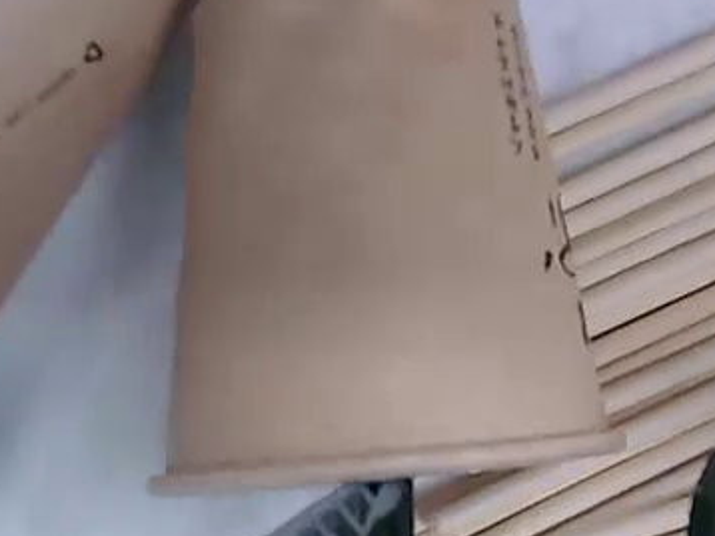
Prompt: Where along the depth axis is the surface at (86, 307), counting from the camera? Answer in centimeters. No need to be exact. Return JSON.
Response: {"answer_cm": 22}

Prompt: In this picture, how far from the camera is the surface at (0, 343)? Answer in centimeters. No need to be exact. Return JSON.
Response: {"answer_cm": 22}

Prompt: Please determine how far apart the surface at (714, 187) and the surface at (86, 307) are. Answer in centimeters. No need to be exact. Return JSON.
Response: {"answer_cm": 14}

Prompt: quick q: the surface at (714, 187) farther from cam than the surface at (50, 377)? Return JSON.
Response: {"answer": false}

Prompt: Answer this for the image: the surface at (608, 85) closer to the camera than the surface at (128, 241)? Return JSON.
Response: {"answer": true}

